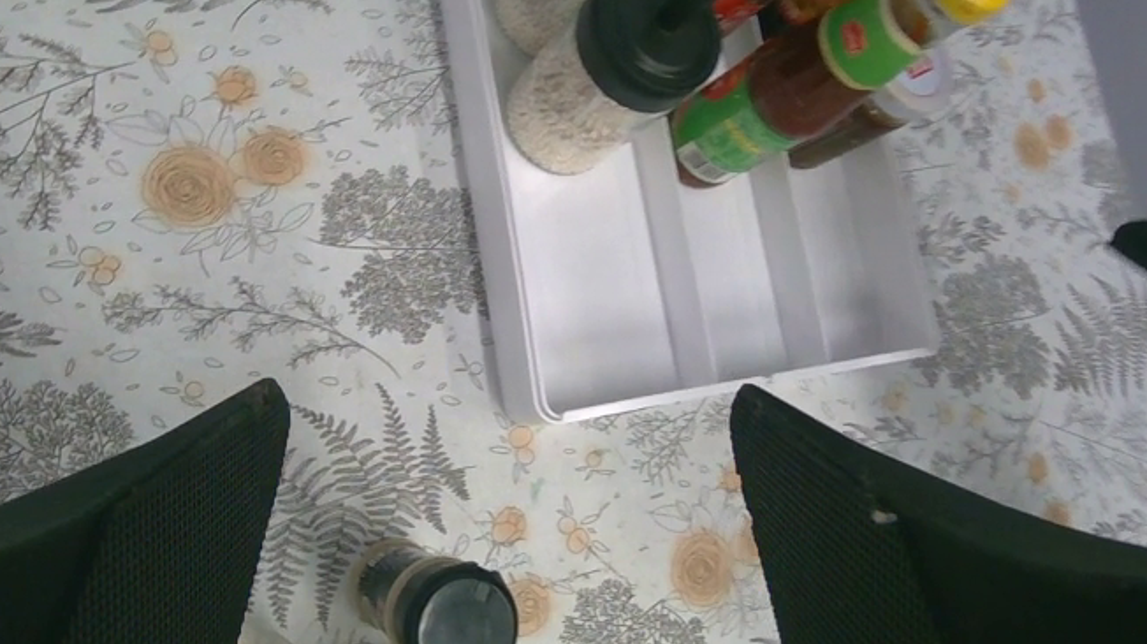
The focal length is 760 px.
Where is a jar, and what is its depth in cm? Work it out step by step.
Location: (635, 53)
Edges: (575, 16), (668, 108)
Apparent size = sqrt((668 - 575)^2 + (108 - 16)^2) = 131 px
Real size: about 5.7 cm
Distance from the camera = focal length * real size / apparent size = 760 * 5.7 / 131 = 33.1 cm
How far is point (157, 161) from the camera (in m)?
0.342
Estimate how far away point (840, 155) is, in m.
0.466
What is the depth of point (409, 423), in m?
0.364
